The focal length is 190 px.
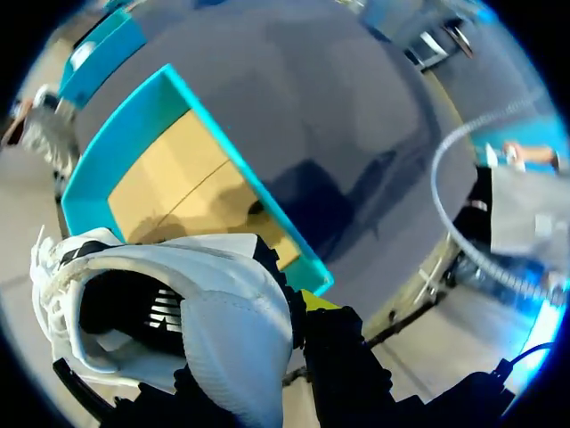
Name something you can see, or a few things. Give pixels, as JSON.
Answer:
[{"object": "shoe", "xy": [226, 343]}]

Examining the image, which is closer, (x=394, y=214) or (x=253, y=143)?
(x=253, y=143)

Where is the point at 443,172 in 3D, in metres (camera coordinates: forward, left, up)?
(0.365, -0.434, 0.124)

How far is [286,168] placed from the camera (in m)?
0.33

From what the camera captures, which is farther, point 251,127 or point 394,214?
point 394,214

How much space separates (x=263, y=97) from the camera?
313 millimetres

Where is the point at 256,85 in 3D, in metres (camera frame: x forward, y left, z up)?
(0.309, 0.054, 0.268)

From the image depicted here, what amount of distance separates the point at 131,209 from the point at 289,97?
0.39 metres

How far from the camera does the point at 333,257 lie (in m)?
0.34

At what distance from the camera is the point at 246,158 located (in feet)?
1.04

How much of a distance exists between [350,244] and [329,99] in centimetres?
29.8

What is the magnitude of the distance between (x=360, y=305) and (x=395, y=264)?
4.77 inches

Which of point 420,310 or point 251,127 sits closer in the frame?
point 251,127

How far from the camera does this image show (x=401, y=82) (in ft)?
1.11

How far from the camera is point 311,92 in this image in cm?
32.1

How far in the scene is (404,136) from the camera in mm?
347

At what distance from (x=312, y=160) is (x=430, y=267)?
1.63m

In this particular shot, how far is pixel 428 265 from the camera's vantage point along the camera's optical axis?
1.24 metres
